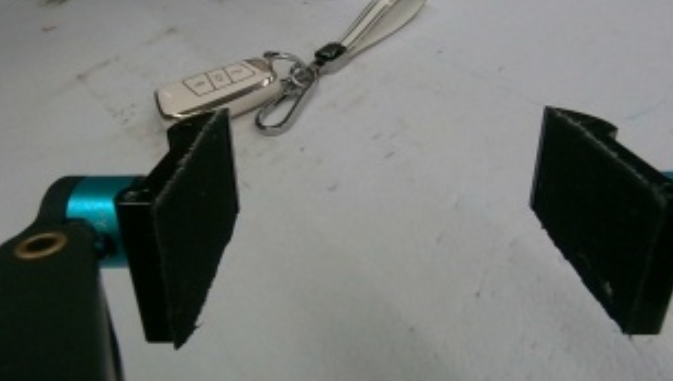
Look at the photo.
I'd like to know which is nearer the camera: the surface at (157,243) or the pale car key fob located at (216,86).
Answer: the surface at (157,243)
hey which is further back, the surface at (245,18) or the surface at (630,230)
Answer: the surface at (245,18)
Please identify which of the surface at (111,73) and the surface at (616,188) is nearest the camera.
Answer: the surface at (616,188)
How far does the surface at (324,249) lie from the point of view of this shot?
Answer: 20.0 cm
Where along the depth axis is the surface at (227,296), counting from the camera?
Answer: 19.3 cm
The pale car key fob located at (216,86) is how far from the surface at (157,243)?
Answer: 19.7 cm
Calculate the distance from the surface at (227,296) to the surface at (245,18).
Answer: 22.0 cm
